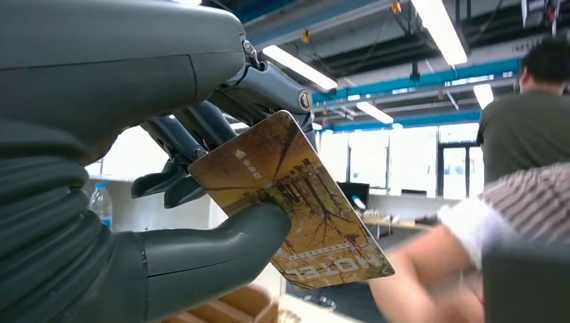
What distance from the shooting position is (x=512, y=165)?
3.253 ft
